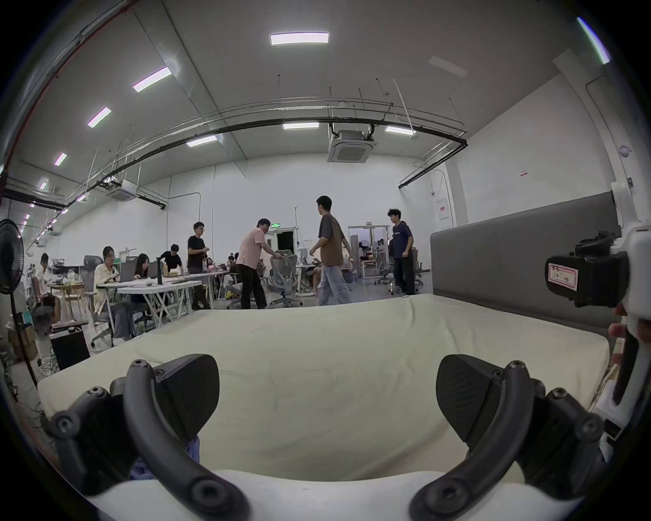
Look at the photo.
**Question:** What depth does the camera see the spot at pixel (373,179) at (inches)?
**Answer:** 294.7 in

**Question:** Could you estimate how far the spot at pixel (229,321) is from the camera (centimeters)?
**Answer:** 108.4 cm

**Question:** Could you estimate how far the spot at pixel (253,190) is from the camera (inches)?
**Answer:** 277.8 in

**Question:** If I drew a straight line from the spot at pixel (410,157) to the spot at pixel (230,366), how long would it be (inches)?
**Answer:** 381.8 in

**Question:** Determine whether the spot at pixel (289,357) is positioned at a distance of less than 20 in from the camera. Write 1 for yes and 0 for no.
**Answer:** 0

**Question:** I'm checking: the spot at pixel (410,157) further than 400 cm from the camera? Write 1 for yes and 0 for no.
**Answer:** 1

